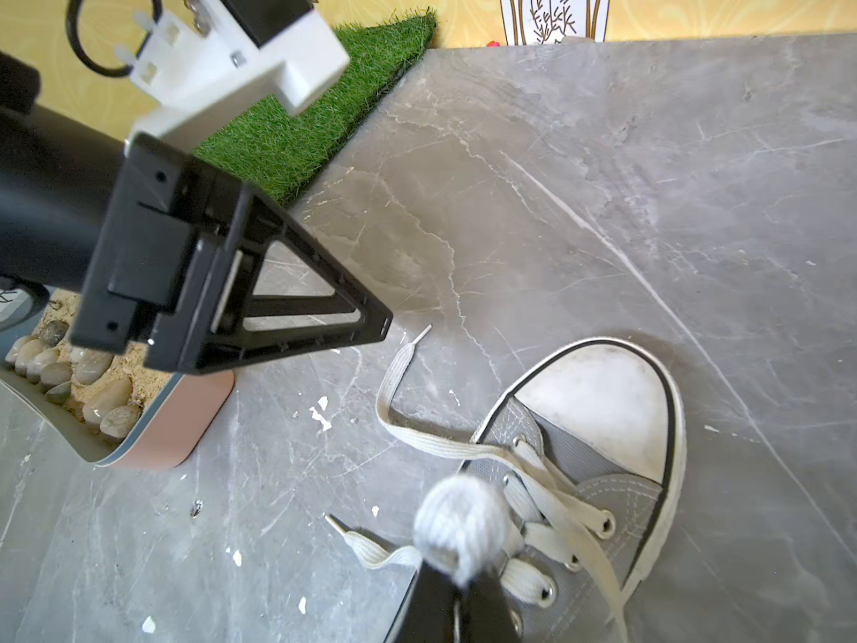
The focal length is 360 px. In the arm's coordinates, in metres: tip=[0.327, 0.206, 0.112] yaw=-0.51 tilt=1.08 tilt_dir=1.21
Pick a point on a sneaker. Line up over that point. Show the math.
Sneaker: at (580, 436)
Going straight down, the gripper lands at: (510, 557)
Offset right in the picture ~ 0.041 m
Offset up in the picture ~ 0.039 m
Picture right, in the arm's axes = (cos(yaw), sin(yaw)) = (cos(-0.51), sin(-0.51)) = (0.873, -0.488)
Picture up, in the arm's axes = (-sin(yaw), cos(yaw)) = (0.488, 0.873)
Move = offset right * picture right + offset up * picture up = 0.041 * (0.873, -0.488) + 0.039 * (0.488, 0.873) = (0.055, 0.014) m
Target = tip + move = (0.327, 0.206) + (0.055, 0.014) = (0.382, 0.220) m
Length of the move = sqrt(0.055**2 + 0.014**2) = 0.057 m
Already lined up (within 0.02 m)? 0.057 >= 0.02, so no
